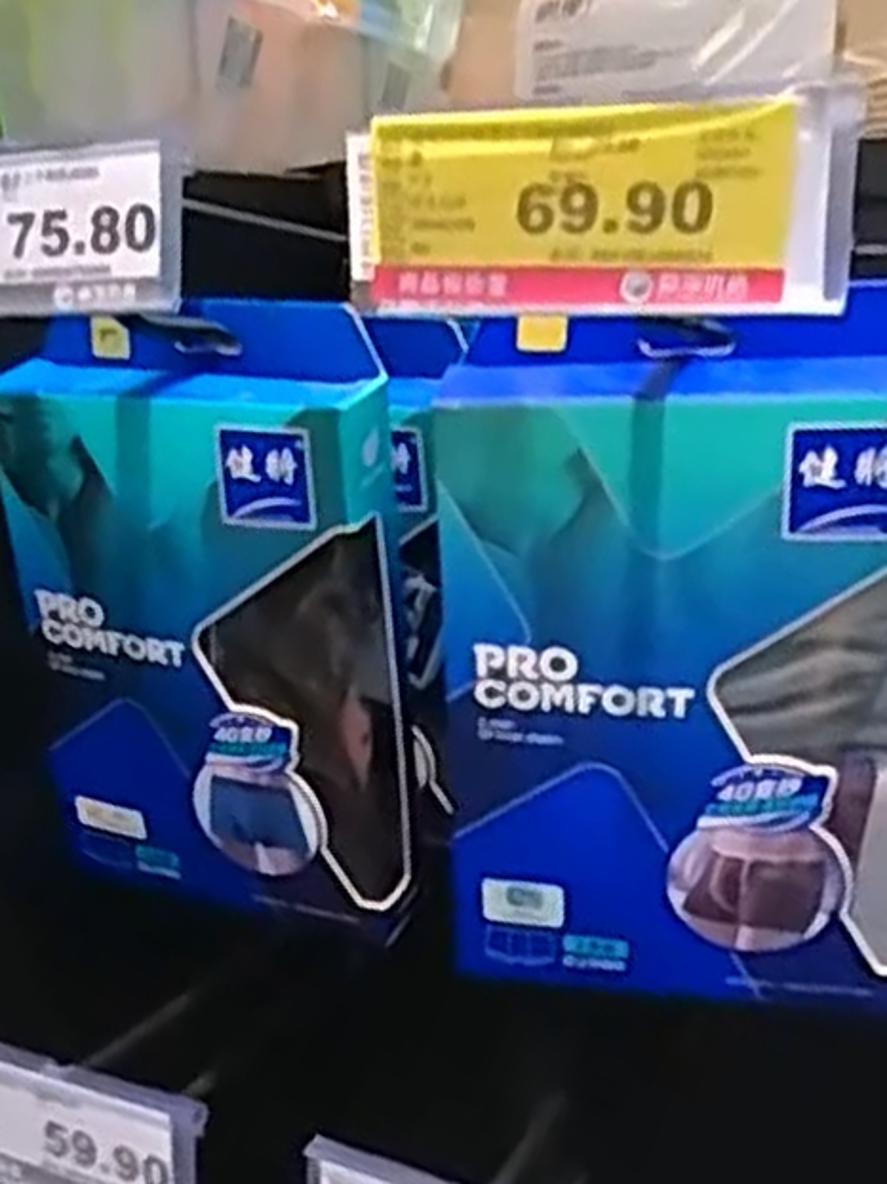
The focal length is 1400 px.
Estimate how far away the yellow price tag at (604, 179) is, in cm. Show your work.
Endpoints: (349, 195), (853, 195)
Physical size ≈ 10.8 cm
Size in pixels = 853 − 349 = 504 px
Depth = focal length × physical size ÷ size in pixels = 1400 × 10.8 ÷ 504 = 30.0 cm
